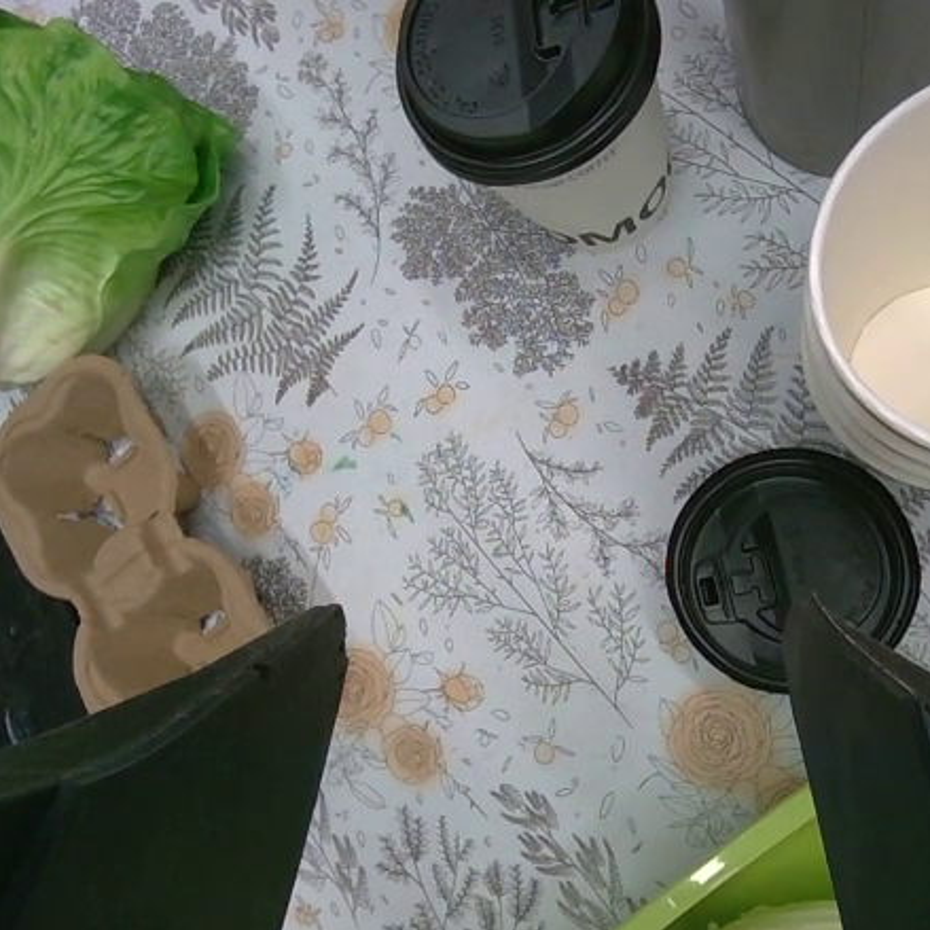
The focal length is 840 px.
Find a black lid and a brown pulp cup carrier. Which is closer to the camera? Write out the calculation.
Black lid: at (517, 90), depth ≈ 26.0 cm
Brown pulp cup carrier: at (90, 488), depth ≈ 44.2 cm
Comparison: 26.0 < 44.2
Closer to the camera: black lid
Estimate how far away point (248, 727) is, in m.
0.106
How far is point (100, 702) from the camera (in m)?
0.385
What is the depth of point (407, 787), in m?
0.384
